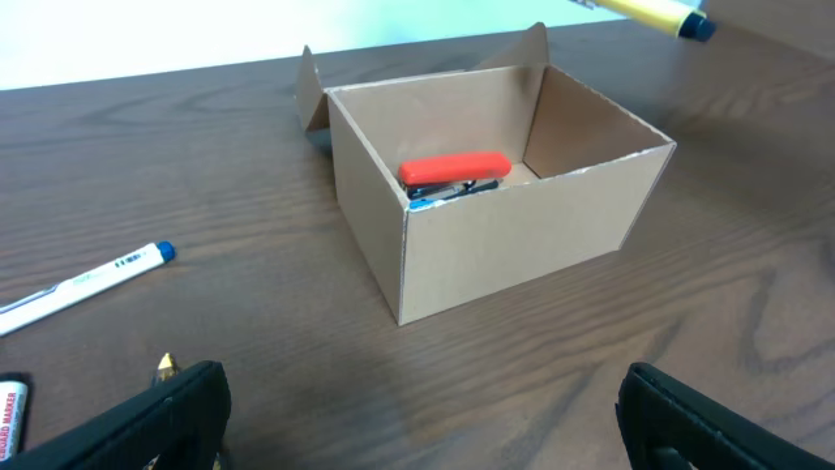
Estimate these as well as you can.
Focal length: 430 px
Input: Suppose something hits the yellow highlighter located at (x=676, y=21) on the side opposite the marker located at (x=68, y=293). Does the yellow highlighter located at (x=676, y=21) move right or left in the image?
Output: Left
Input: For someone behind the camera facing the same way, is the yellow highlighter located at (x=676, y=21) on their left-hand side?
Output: No
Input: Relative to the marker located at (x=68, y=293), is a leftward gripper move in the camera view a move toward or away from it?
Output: Toward
